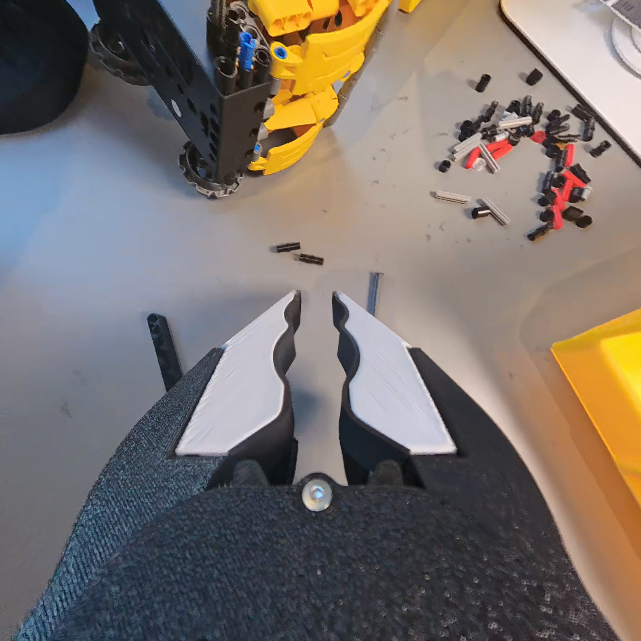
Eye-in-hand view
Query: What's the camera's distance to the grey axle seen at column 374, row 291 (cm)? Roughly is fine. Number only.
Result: 18
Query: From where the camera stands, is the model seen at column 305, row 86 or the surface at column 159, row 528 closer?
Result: surface at column 159, row 528
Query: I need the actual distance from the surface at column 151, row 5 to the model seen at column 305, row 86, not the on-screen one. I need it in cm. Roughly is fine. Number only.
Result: 6
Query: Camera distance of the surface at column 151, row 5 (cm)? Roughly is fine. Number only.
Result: 10
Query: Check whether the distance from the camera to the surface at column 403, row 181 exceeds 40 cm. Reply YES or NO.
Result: NO
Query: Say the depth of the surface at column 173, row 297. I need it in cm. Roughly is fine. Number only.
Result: 18
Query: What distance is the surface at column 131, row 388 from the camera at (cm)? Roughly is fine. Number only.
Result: 17
